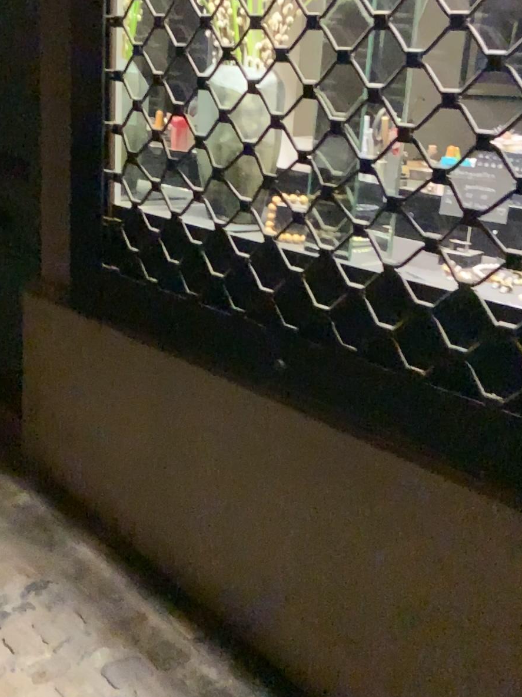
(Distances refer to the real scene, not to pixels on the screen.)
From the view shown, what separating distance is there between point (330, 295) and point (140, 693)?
91 cm

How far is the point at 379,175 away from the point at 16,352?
1900 millimetres

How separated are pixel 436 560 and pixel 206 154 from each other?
100 centimetres

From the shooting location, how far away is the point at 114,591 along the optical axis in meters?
2.28

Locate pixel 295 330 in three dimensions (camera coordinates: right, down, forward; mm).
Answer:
(70, -36, 1928)

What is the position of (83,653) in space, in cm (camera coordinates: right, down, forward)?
(-39, 67, 205)

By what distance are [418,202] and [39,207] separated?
1.41 metres

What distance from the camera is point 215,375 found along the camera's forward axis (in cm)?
212

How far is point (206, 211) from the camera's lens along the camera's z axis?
213 cm

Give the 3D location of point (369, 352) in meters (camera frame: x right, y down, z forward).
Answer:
(0.21, 0.01, 1.79)

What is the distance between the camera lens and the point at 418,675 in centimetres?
176

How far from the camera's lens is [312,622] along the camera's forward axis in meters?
1.97

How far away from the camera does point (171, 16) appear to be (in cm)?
214

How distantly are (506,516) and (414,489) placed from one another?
20 centimetres

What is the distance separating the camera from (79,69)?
2.47 meters

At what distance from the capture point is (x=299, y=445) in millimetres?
1937

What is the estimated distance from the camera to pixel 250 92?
204 cm

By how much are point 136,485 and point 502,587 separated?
1.11 meters
